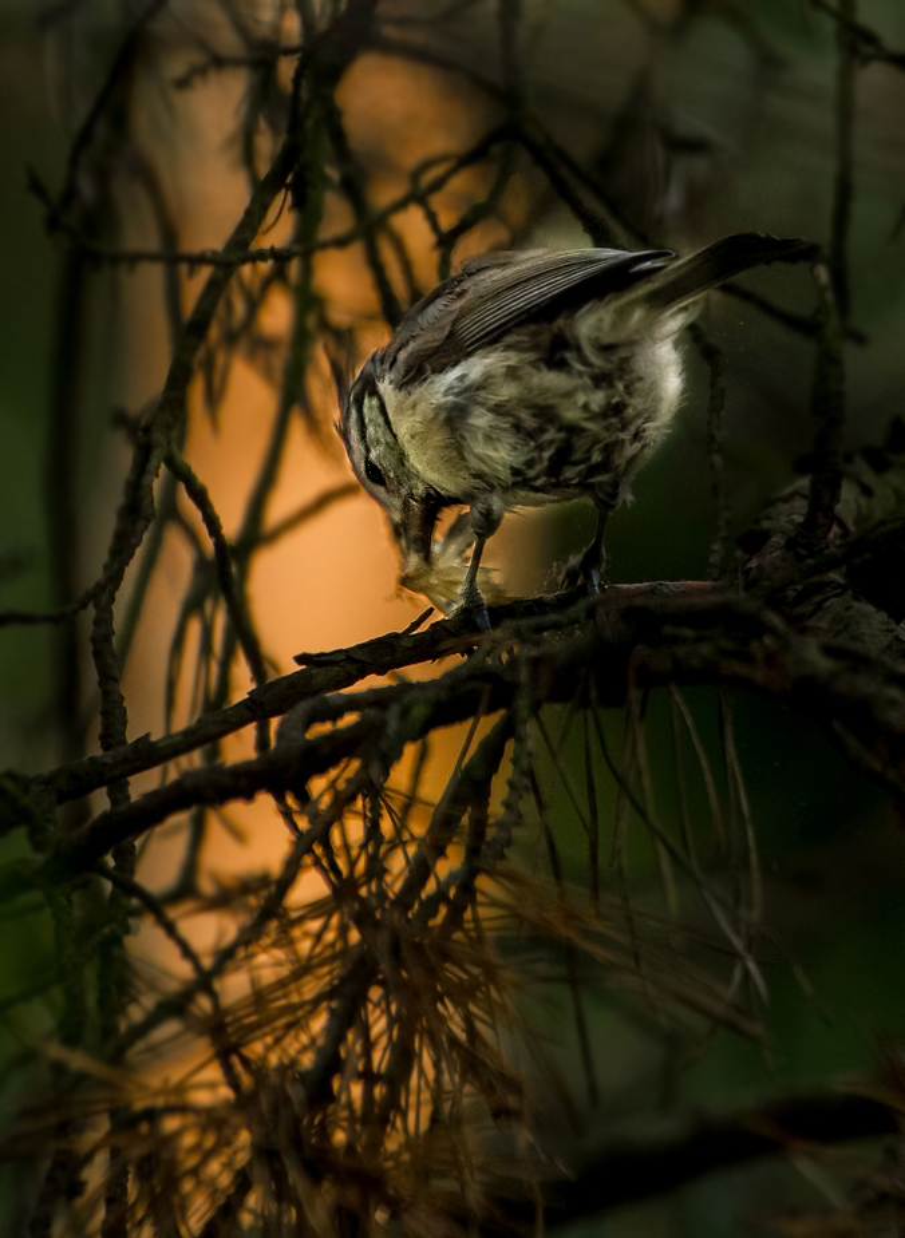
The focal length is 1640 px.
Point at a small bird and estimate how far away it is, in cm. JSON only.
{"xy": [528, 394], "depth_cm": 31.7}
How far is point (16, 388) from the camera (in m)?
0.365
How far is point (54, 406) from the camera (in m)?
0.365
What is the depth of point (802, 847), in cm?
33.1
